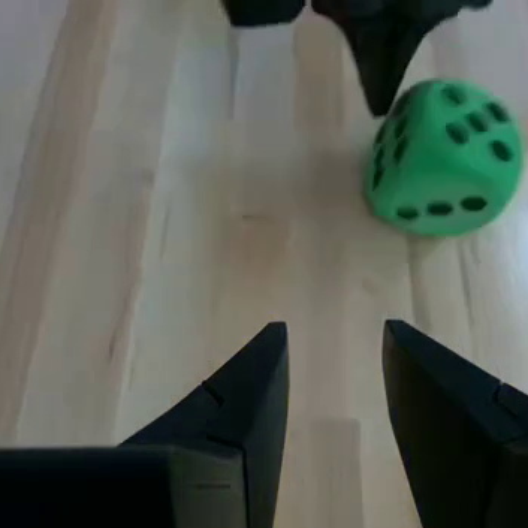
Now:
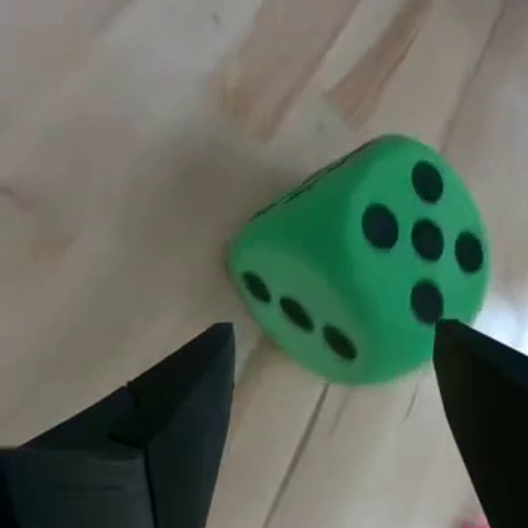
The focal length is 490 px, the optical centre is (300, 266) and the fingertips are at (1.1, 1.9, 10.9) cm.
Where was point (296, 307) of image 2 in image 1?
[438, 204]
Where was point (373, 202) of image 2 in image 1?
[446, 124]
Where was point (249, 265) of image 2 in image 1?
[398, 204]
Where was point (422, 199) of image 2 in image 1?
[460, 104]
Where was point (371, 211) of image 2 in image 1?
[448, 128]
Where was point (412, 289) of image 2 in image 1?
[490, 149]
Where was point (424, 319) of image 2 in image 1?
[506, 159]
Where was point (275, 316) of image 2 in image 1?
[425, 220]
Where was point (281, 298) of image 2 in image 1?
[426, 206]
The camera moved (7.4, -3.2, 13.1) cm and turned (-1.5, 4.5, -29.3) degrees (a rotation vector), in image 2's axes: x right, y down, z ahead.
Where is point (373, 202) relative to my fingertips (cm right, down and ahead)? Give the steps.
Match in image 1: (446, 124)
Lens distortion: small
Without the rotation = (446, 124) rotated by (1.5, -4.5, 29.3) degrees = (460, 193)
Shift in x = 460 - 373 = 87 px
Pixels from centre = 460 - 300 = 160 px
Depth = (focal length * move right - pixels from centre * move ahead) / shift = (490 * 7.4 - 160 * 13.1) / 87 = (3626 - 2096) / 87 = 1530 / 87 = 17.6 cm
Right of the camera = (x - centre x) * depth / focal length = (373 - 300) * 17.6 / 490 = 2.6 cm
Down from the camera = (y - centre y) * depth / focal length = (202 - 266) * 17.6 / 490 = -2.3 cm
Offset = (right, down, depth) - fingertips = (2.6, -2.3, 17.6) - (1.1, 1.9, 10.9) = (1.5, -4.2, 6.7) cm
Would closing now pinch that exact spot? no
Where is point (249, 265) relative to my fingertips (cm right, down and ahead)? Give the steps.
Match in image 1: (398, 204)
Lens distortion: small
Without the rotation = (398, 204) rotated by (1.5, -4.5, 29.3) degrees = (381, 238)
Shift in x = 381 - 249 = 132 px
Pixels from centre = 381 - 300 = 81 px
Depth = (focal length * move right - pixels from centre * move ahead) / shift = (490 * 7.4 - 81 * 13.1) / 132 = (3626 - 1061.1) / 132 = 2564.9 / 132 = 19.4 cm
Right of the camera = (x - centre x) * depth / focal length = (249 - 300) * 19.4 / 490 = -2.0 cm
Down from the camera = (y - centre y) * depth / focal length = (265 - 266) * 19.4 / 490 = 0.0 cm
Offset = (right, down, depth) - fingertips = (-2.0, 0.0, 19.4) - (1.1, 1.9, 10.9) = (-3.1, -1.9, 8.5) cm
Would closing now pinch that exact spot? no
